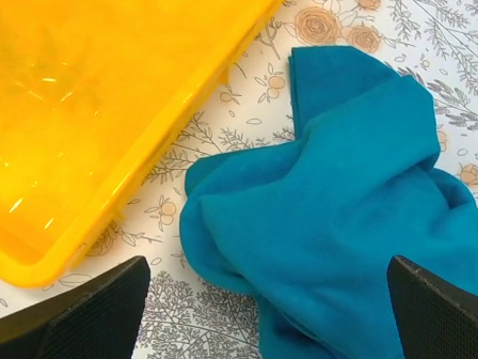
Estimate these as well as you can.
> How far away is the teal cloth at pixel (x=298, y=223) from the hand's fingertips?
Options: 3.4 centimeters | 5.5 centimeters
5.5 centimeters
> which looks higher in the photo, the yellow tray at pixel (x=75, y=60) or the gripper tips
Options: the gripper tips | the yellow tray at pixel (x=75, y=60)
the yellow tray at pixel (x=75, y=60)
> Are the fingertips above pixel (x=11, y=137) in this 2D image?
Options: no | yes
no
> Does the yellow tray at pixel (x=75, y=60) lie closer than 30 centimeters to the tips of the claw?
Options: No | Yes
Yes
